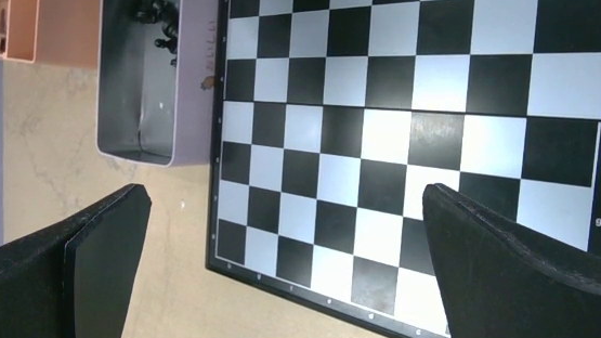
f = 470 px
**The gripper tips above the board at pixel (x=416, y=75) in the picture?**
No.

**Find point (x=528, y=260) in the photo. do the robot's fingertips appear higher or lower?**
In the photo, the robot's fingertips appear higher than point (x=528, y=260).

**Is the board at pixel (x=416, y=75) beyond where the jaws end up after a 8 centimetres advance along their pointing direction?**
Yes

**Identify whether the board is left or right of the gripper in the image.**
The board? right.

